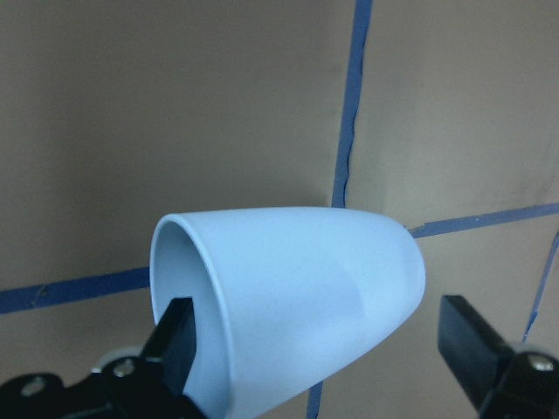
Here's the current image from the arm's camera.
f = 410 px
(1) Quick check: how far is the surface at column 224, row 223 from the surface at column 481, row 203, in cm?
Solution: ~21.8 cm
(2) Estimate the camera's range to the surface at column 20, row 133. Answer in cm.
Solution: Roughly 14.1 cm.
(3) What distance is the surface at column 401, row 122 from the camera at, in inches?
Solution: Maybe 8.9 in.
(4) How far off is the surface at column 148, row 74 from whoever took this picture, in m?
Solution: The surface at column 148, row 74 sits about 0.155 m away.
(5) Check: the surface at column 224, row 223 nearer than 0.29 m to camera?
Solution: yes
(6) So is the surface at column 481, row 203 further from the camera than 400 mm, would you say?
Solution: no
